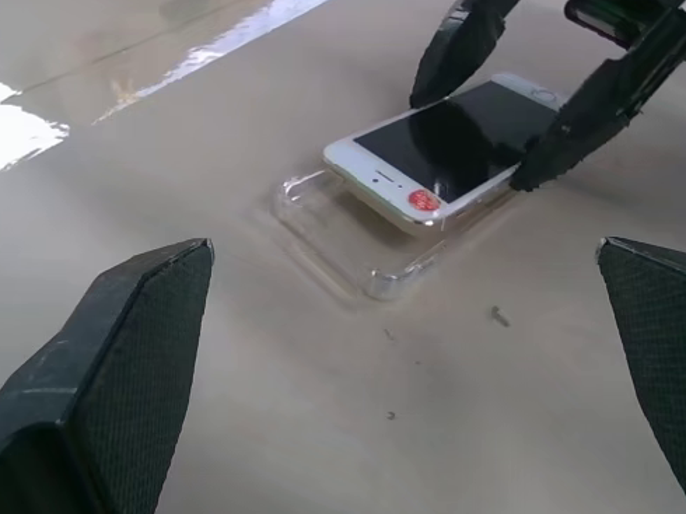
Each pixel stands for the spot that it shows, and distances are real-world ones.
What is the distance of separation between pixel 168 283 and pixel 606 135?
0.536 feet

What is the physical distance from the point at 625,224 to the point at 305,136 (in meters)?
0.136

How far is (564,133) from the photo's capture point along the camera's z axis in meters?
0.186

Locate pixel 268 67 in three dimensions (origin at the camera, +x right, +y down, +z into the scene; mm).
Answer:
(-36, -92, 264)

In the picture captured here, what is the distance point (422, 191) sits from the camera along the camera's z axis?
0.190 meters

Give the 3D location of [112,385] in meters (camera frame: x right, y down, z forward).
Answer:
(-0.026, 0.015, 0.064)

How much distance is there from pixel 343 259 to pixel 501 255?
0.192ft

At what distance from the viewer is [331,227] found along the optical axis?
0.200m

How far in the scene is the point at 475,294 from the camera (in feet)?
0.611

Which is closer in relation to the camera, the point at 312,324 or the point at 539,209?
the point at 312,324

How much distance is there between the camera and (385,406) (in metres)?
0.155

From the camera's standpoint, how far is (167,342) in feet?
0.262

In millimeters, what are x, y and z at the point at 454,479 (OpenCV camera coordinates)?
(29, 58, 144)

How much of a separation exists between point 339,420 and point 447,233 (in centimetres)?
8.5

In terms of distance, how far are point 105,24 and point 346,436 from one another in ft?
0.792

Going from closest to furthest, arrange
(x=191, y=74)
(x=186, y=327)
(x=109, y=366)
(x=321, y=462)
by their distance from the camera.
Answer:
(x=109, y=366)
(x=186, y=327)
(x=321, y=462)
(x=191, y=74)

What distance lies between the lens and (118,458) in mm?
65

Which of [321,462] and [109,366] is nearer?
[109,366]

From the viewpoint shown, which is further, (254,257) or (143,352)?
(254,257)

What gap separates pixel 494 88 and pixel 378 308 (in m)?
0.127

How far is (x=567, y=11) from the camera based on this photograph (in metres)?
0.221

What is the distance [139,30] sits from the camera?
276 mm

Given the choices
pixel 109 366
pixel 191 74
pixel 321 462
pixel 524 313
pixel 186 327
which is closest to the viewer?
pixel 109 366
